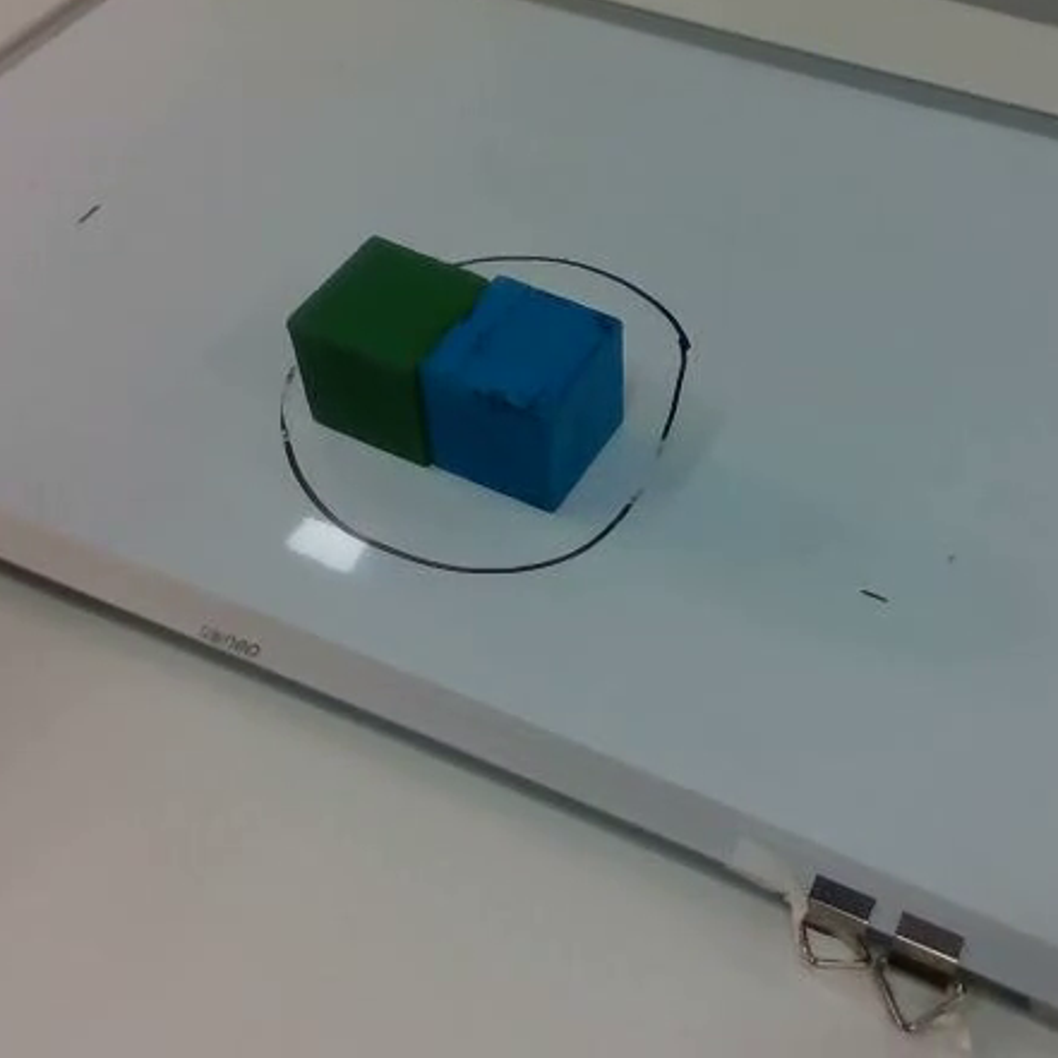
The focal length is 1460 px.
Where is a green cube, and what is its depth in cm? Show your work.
Position in the image: (363, 337)
Opposite edges: (343, 433), (410, 251)
Apparent size = √((410 - 343)² + (433 - 251)²) = 194 px
Real size ≈ 6.8 cm
Depth = focal length × real size / apparent size = 1460 × 6.8 / 194 = 51.2 cm
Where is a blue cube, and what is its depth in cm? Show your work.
Position in the image: (524, 380)
Opposite edges: (484, 486), (558, 298)
Apparent size = √((558 - 484)² + (486 - 298)²) = 202 px
Real size ≈ 6.8 cm
Depth = focal length × real size / apparent size = 1460 × 6.8 / 202 = 49.1 cm
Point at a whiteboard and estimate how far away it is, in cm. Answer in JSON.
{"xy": [929, 608], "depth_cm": 47.6}
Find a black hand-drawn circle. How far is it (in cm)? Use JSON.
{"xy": [586, 267], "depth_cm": 58.4}
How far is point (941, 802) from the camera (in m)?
0.430
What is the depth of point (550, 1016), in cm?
39.1
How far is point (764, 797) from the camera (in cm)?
43.0
